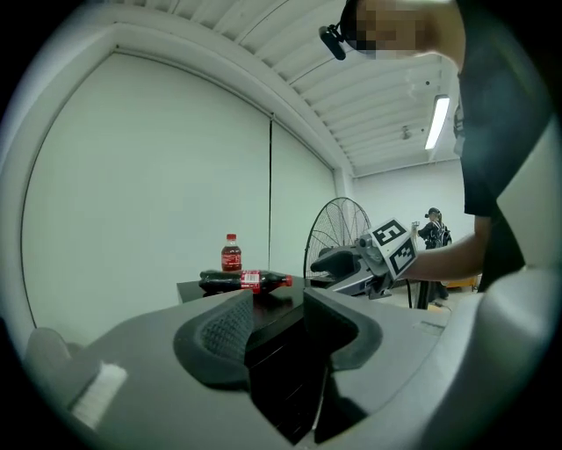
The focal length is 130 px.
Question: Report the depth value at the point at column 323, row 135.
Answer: about 172cm

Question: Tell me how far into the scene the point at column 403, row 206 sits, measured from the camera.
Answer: about 231cm

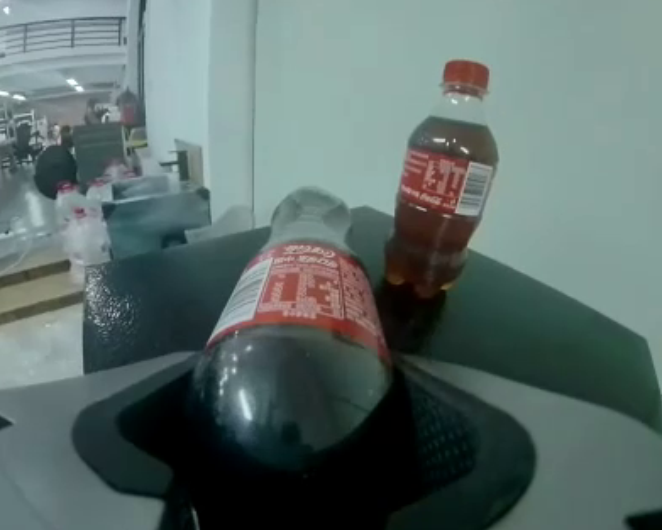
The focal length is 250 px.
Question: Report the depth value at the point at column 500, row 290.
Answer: about 21cm

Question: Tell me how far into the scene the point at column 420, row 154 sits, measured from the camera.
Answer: about 14cm

